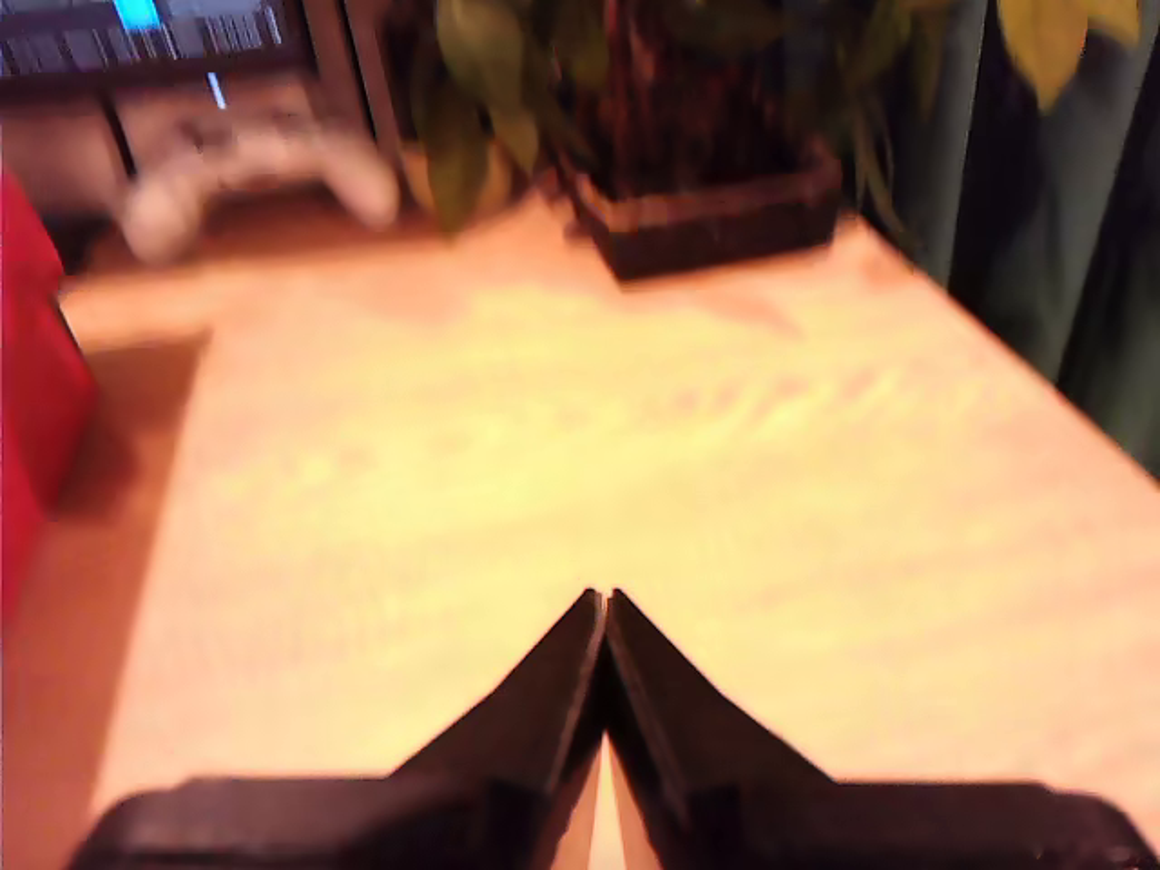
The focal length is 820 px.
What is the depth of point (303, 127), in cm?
49.5
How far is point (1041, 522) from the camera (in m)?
0.268
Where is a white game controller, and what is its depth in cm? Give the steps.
Location: (247, 154)
Endpoints: (124, 204), (384, 163)
Apparent span = sqrt((384 - 124)^2 + (204 - 163)^2) = 263 px
Real span ≈ 14.7 cm
Distance = focal length * real span / apparent span = 820 * 14.7 / 263 = 45.8 cm
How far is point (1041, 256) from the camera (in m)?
0.588
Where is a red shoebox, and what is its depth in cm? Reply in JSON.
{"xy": [49, 390], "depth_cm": 32.5}
